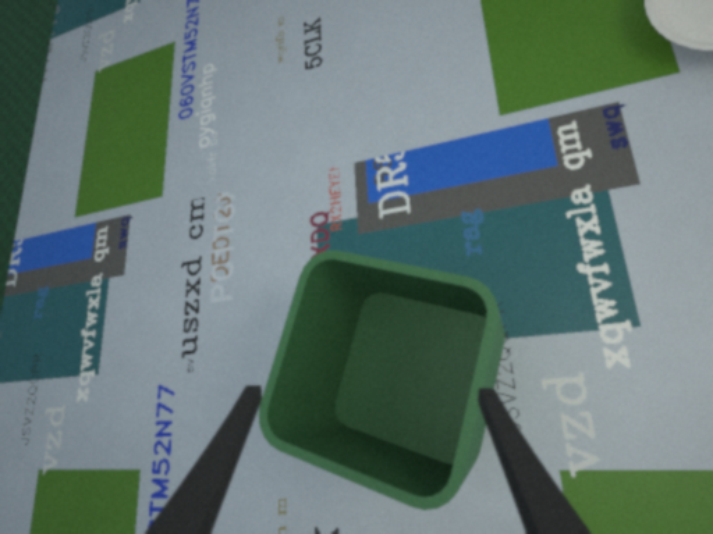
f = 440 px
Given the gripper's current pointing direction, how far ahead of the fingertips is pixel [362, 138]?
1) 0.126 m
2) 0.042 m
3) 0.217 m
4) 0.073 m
3
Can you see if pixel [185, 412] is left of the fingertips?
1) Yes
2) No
1
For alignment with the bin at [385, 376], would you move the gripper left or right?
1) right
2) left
1
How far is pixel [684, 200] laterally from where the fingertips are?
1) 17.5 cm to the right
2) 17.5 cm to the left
1
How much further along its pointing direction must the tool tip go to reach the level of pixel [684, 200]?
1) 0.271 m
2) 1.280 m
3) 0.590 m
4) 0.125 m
4
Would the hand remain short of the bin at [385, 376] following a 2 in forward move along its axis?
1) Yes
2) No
1
